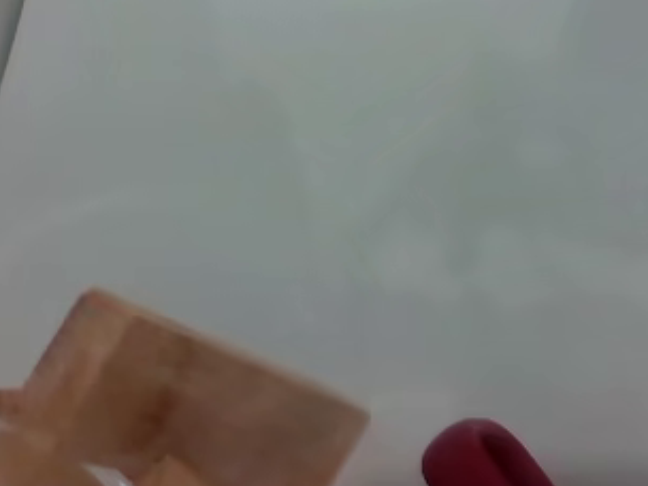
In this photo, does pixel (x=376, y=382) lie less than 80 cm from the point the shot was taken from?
yes
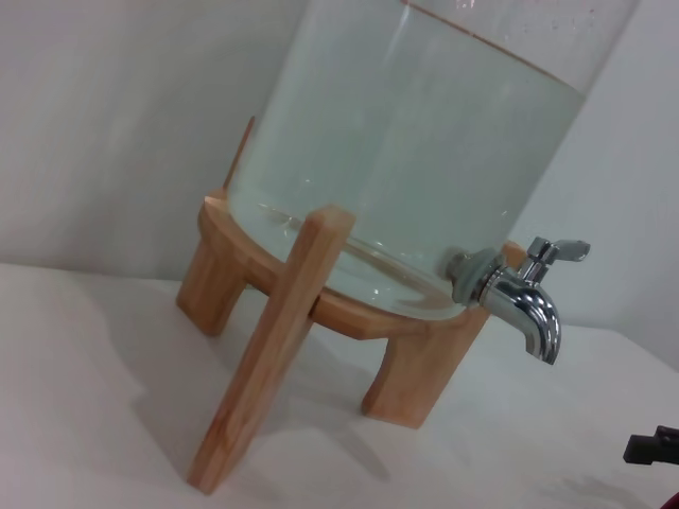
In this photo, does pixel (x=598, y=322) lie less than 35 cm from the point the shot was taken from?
no
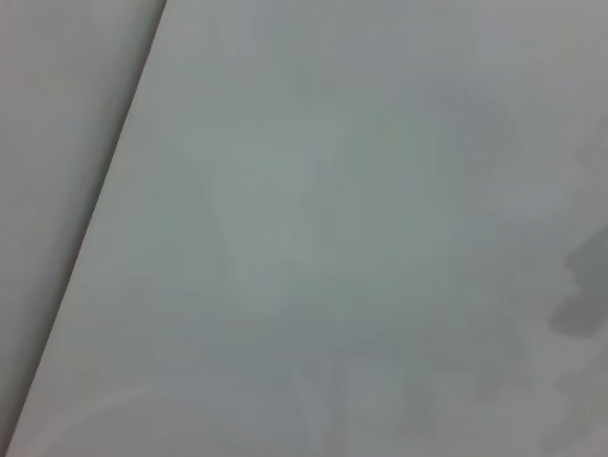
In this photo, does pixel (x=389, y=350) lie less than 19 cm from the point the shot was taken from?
no
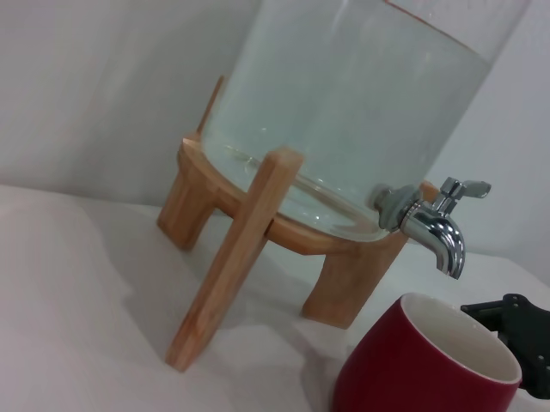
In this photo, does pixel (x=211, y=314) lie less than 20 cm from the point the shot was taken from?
no
